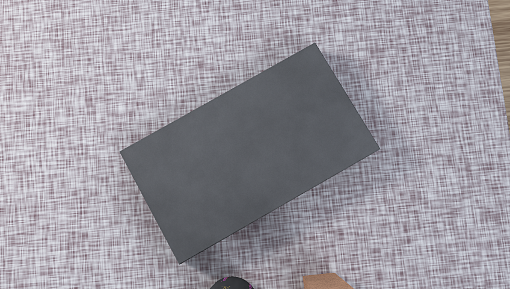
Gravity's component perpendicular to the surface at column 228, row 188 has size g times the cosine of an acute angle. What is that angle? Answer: 0 deg.
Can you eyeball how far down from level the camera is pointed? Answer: 82 deg.
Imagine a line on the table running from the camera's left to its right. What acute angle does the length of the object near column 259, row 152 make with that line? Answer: 30 deg.
